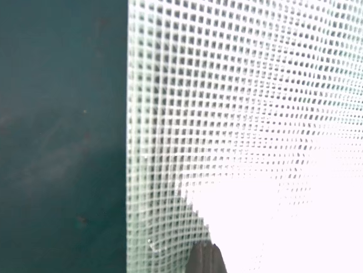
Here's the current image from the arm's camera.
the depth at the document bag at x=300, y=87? The camera sees the document bag at x=300, y=87 at a depth of 3.4 inches.
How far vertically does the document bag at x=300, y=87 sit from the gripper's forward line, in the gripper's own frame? According to the wrist camera, the document bag at x=300, y=87 sits relative to the claw's center line at 2.7 inches up.
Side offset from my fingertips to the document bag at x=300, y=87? Measured sideways from the fingers, the position of the document bag at x=300, y=87 is 1.5 inches to the right.
